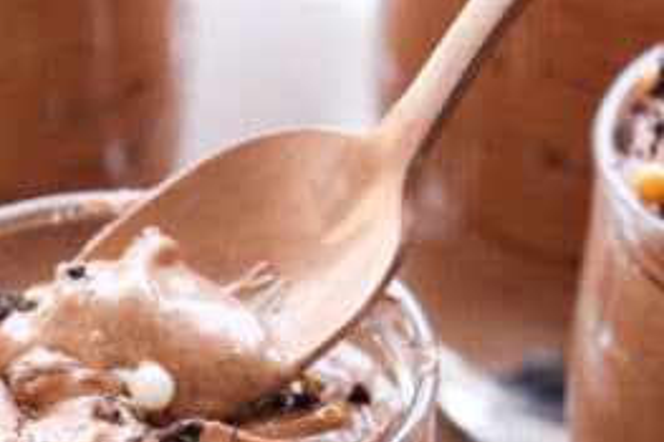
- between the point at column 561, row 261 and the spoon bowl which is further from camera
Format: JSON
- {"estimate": "point at column 561, row 261"}
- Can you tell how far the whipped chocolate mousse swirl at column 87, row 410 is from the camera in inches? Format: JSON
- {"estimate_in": 13.8}
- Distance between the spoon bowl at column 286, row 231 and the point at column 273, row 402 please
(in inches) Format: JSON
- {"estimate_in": 1.1}
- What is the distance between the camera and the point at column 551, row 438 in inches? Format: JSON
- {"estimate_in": 19.5}
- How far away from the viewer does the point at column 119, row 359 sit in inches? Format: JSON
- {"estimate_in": 14.0}
